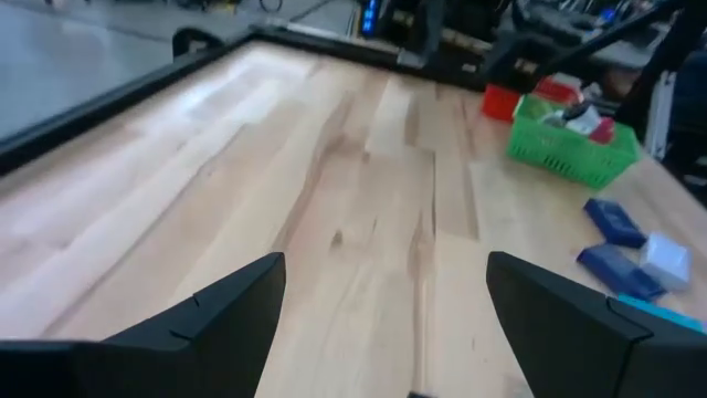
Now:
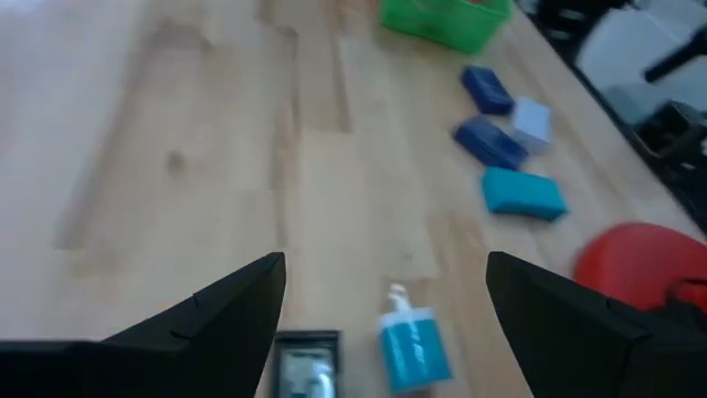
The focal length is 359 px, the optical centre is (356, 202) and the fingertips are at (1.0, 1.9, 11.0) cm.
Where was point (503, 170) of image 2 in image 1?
[633, 299]
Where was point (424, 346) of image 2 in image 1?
out of view
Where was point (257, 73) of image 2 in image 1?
[405, 182]
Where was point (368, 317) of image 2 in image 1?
out of view
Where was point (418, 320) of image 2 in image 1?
out of view
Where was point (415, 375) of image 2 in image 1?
out of view
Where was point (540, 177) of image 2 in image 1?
[680, 314]
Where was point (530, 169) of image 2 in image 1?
[667, 305]
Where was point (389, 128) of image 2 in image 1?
[514, 242]
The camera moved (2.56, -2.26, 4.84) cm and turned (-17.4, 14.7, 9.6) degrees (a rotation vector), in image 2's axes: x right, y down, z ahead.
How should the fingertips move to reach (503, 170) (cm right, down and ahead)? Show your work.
In image 1: (633, 299)
Lens distortion: small
Corrected for the turn = (633, 299) rotated by (17.4, -14.7, -9.6) degrees = (507, 149)
Shift in y = 149 - 170 = -21 px
Pixels from centre = 149 - 202 = -53 px
Depth = (focal length × move down - pixels from centre × move ahead) / shift = (359 × (-2.26) - (-53) × 4.84) / (-21) = (-811.34 - (-256.52)) / (-21) = -554.82 / (-21) = 26.4 cm
Right of the camera = (x - centre x) × depth / focal length = (503 - 356) × 26.4 / 359 = 10.8 cm
Down from the camera = (y - centre y) × depth / focal length = (170 - 202) × 26.4 / 359 = -2.4 cm
Offset = (right, down, depth) - fingertips = (10.8, -2.4, 26.4) - (1.0, 1.9, 11.0) = (9.8, -4.3, 15.4) cm
If I closed now, would that point be between the fingertips? no
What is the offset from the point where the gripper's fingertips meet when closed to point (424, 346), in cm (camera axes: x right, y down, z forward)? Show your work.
In image 1: out of view, so can't triangulate
Depth ≈ 16.9 cm
Right of the camera = (x - centre x) × depth / focal length = (424 - 356) × 16.9 / 359 = 3.2 cm
Down from the camera = (y - centre y) × depth / focal length = (346 - 202) × 16.9 / 359 = 6.8 cm
Offset = (right, down, depth) - fingertips = (3.2, 6.8, 16.9) - (1.0, 1.9, 11.0) = (2.2, 4.9, 5.9) cm
If I closed now, would that point be between the fingertips? no
